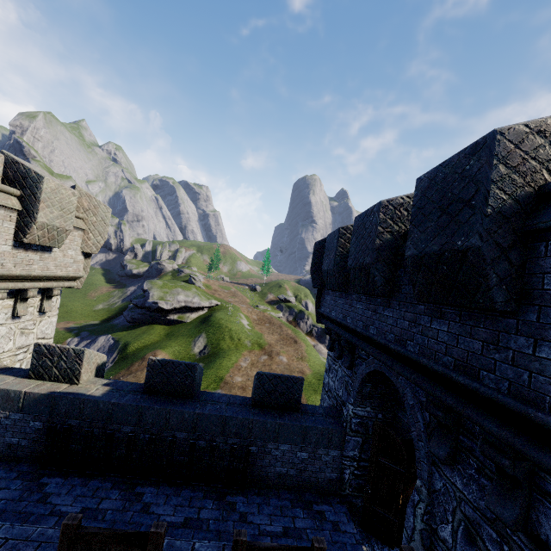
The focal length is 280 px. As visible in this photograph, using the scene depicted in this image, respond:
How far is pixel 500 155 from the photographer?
2.71 metres

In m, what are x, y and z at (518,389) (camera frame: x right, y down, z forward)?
(2.28, 1.07, 2.58)

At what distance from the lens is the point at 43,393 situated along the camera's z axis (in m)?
6.73

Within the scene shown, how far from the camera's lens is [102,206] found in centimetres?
1020

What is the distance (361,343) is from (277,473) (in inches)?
160

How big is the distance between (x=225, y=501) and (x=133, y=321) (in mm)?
48895

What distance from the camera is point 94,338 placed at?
149ft

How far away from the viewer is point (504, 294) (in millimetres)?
2684

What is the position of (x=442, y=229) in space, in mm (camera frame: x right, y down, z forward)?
(1976, -546, 3268)

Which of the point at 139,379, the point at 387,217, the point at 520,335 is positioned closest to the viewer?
the point at 520,335

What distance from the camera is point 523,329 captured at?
2.62 meters

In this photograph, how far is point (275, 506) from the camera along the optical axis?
6477mm

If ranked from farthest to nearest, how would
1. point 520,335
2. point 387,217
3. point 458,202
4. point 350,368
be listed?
point 350,368 > point 387,217 > point 458,202 > point 520,335

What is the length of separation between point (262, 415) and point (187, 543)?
3233 mm

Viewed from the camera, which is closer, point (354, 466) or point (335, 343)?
point (354, 466)

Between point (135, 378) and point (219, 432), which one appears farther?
point (135, 378)

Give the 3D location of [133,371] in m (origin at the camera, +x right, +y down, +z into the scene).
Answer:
(-18.17, 12.32, 35.34)

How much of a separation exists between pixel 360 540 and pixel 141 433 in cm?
580

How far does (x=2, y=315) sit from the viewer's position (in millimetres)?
7691

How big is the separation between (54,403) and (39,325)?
3.68 meters

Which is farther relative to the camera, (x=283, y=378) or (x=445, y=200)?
(x=283, y=378)

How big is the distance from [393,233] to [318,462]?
6.07 metres

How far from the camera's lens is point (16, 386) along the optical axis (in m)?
6.85
